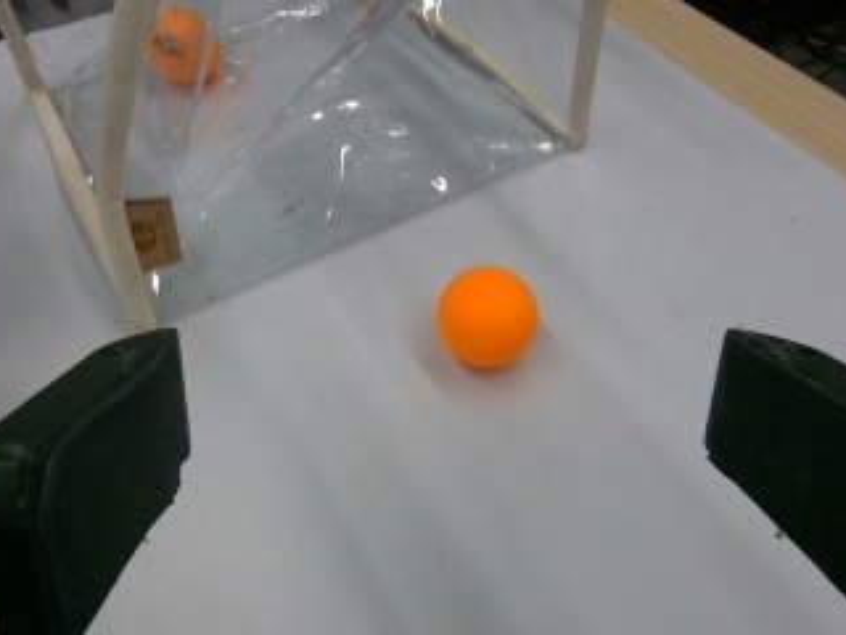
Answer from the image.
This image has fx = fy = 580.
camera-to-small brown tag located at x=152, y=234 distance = 23 cm.
